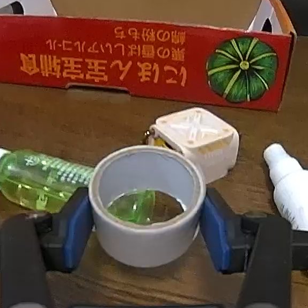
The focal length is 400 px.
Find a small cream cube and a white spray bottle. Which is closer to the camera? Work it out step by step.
Small cream cube: pixel (197, 142), depth ≈ 23.1 cm
White spray bottle: pixel (299, 193), depth ≈ 20.0 cm
Comparison: 20.0 < 23.1
Closer: white spray bottle
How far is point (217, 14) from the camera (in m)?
0.529
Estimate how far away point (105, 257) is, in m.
0.192
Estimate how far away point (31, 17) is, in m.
0.335
